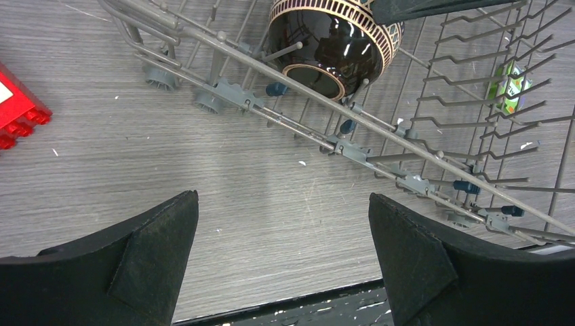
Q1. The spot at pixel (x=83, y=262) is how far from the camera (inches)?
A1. 2.6 inches

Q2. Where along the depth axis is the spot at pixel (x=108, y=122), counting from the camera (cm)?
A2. 26.7 centimeters

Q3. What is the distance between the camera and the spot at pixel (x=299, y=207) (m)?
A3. 0.323 meters

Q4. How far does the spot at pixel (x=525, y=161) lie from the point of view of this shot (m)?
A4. 0.440 meters

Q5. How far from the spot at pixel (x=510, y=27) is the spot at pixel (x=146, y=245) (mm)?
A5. 537 millimeters

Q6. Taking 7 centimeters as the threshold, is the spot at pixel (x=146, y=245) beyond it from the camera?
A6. Yes

